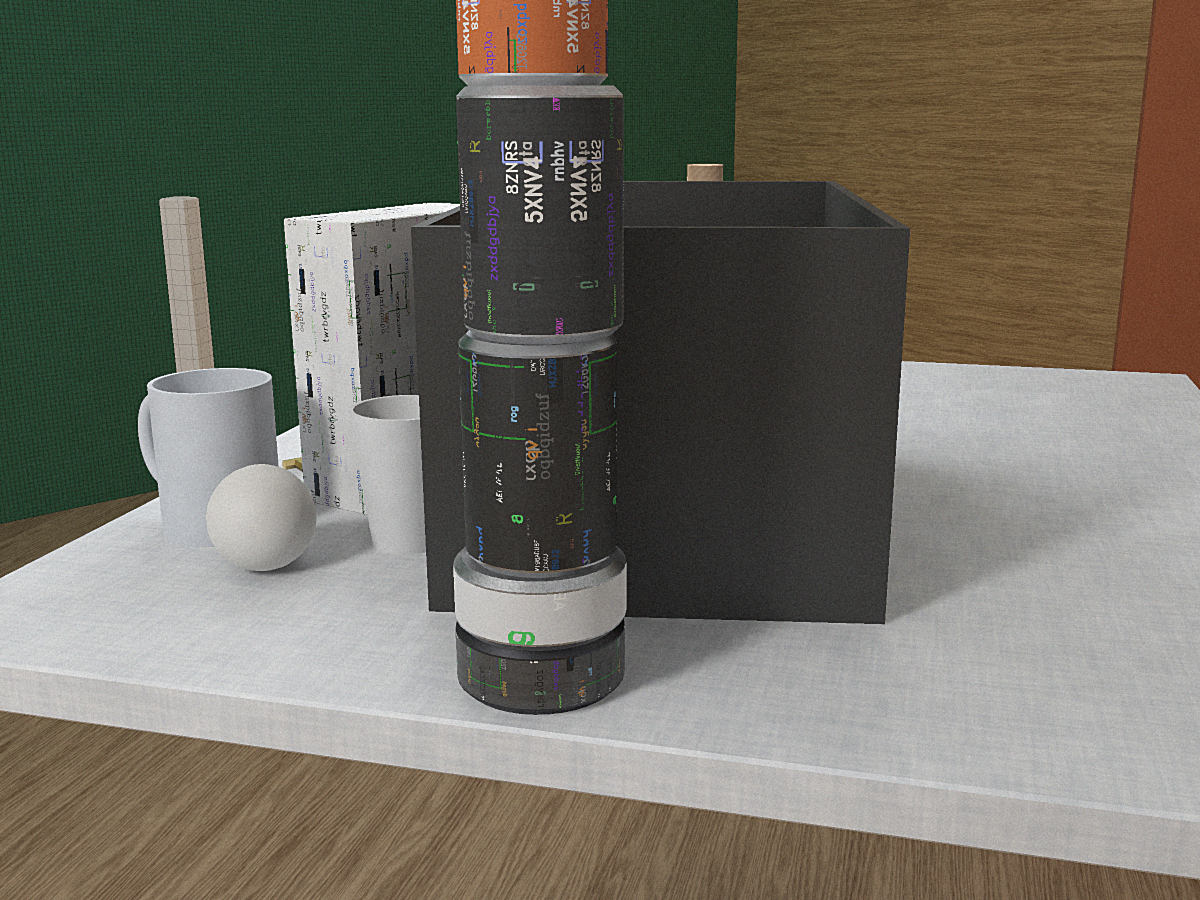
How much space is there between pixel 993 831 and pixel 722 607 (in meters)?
0.208

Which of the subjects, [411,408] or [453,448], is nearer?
[453,448]

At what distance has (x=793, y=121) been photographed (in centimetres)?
460.9

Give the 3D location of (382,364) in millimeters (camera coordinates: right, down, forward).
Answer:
(-153, -60, 863)

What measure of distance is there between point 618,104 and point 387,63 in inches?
135.40

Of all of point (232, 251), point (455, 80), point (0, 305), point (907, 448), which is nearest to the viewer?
point (907, 448)

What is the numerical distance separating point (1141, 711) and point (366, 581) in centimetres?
43.9

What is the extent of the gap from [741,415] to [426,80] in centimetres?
344.4

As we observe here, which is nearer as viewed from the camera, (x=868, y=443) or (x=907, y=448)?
(x=868, y=443)

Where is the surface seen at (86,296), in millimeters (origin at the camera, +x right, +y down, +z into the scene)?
(-1376, -411, 3288)

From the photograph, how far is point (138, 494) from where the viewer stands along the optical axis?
3.496 meters

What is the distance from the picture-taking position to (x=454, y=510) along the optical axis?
27.22 inches

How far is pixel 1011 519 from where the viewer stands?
860mm

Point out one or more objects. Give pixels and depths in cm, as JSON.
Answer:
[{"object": "can", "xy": [539, 605], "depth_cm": 56.7}, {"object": "mug", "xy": [203, 440], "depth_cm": 79.4}]

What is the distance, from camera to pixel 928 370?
4.363 feet

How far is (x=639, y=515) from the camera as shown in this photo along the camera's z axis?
2.242 feet

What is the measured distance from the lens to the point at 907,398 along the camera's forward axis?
1.207 m

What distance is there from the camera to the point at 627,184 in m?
1.000
